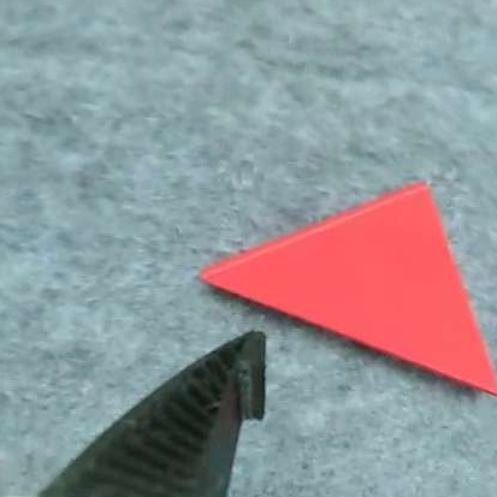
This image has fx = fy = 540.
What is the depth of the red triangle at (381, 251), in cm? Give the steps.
Real size: about 4.6 cm
Edge pixels: (348, 337), (407, 187)
Size in pixels = sqrt((407 - 348)^2 + (337 - 187)^2) = 161 px
Depth = focal length * real size / size in pixels = 540 * 4.6 / 161 = 15.4 cm
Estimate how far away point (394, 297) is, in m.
0.154
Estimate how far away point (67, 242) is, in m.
0.151
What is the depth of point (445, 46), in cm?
15.4
